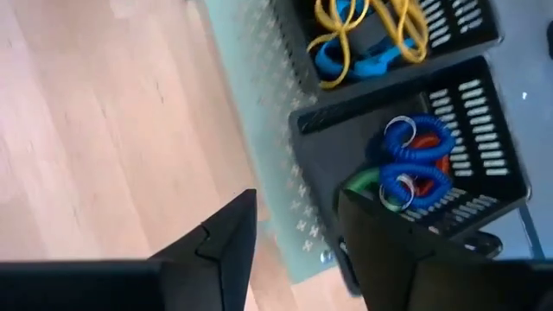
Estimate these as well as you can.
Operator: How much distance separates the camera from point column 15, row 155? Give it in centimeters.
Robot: Around 29.4 centimeters
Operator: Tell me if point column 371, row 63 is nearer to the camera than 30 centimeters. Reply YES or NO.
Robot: YES
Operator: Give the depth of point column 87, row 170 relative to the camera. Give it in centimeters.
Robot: Around 31.0 centimeters
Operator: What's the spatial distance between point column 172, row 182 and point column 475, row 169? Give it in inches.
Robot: Around 12.0 inches
